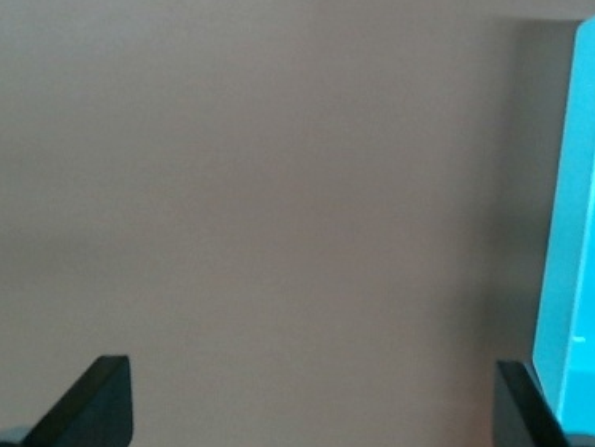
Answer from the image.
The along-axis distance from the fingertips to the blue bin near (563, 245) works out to 30.8 centimeters.
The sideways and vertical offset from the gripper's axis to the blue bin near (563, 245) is 17.3 centimeters right and 5.0 centimeters down.
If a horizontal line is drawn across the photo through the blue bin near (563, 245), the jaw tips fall below it.
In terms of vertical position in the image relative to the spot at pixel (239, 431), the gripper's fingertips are further up.
